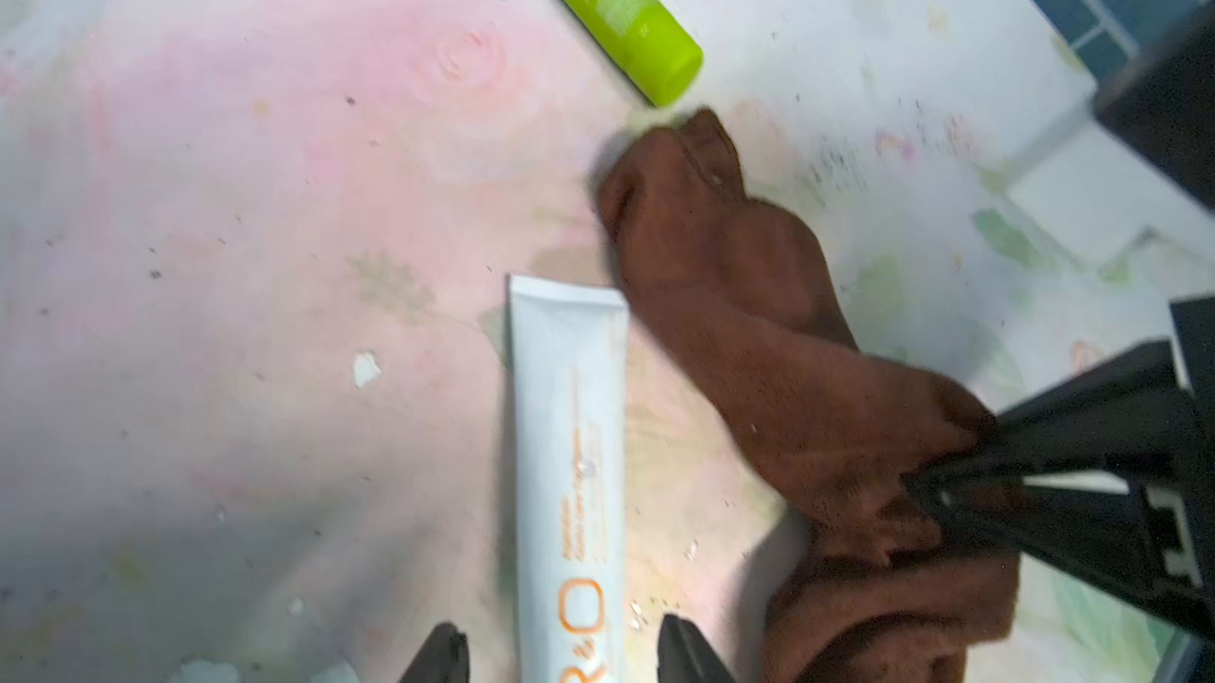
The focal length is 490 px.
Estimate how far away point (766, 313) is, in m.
0.209
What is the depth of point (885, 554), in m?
0.172
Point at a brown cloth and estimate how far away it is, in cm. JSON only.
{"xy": [837, 419], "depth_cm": 17.1}
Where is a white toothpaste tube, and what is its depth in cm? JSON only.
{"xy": [569, 325], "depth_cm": 19.1}
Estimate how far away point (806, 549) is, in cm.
19.4
